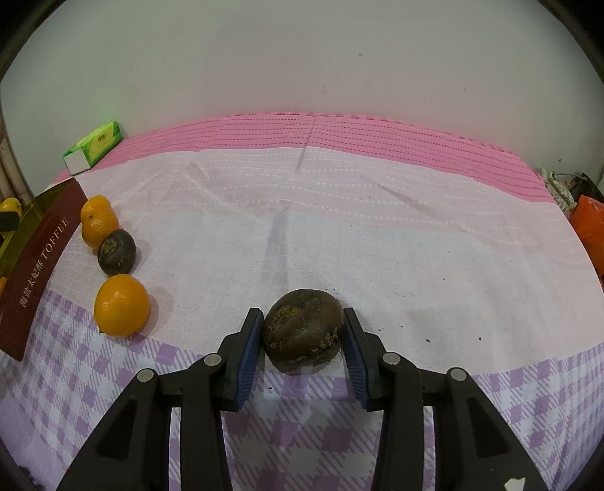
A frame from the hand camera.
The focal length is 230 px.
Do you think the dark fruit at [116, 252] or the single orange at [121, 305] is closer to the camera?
the single orange
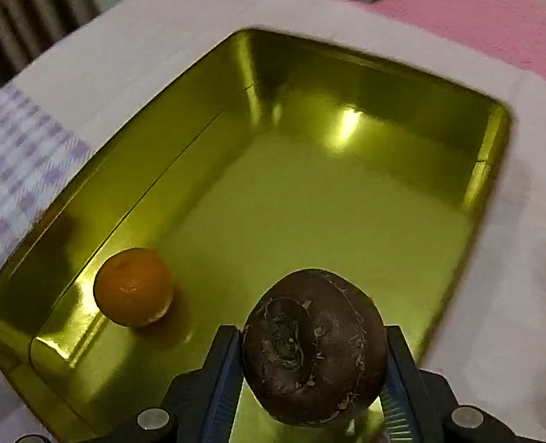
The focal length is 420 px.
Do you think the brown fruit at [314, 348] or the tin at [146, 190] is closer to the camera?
the brown fruit
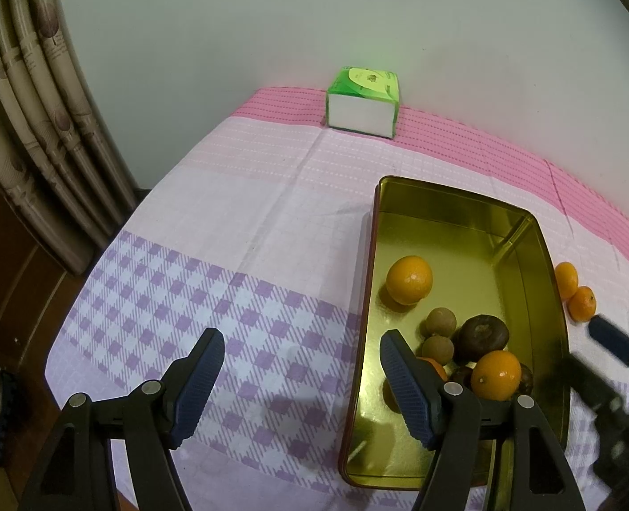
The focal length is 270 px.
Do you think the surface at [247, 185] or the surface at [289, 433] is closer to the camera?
the surface at [289, 433]
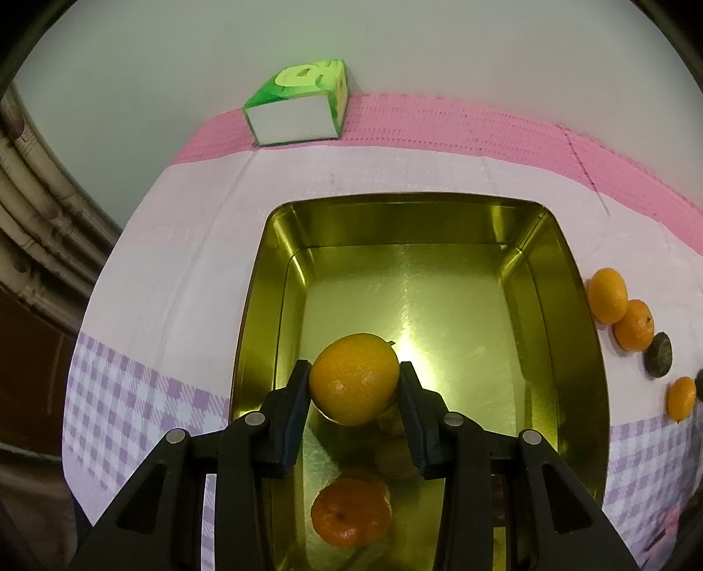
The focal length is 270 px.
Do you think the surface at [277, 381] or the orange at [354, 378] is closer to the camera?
the orange at [354, 378]
